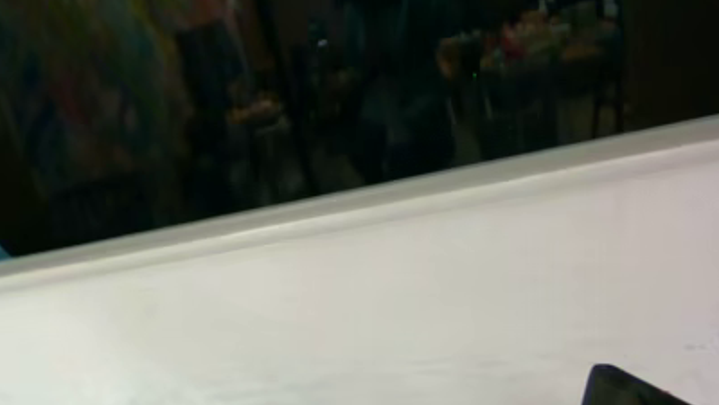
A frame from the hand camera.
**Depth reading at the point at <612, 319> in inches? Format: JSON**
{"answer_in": 27.9}

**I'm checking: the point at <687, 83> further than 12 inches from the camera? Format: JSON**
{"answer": true}

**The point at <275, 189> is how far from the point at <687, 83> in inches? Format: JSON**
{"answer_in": 18.4}

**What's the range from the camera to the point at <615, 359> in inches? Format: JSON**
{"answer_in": 28.7}

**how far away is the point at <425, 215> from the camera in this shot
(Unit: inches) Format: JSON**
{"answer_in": 25.9}

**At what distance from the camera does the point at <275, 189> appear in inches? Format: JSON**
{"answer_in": 29.1}

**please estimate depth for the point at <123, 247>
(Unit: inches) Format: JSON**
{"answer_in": 27.6}

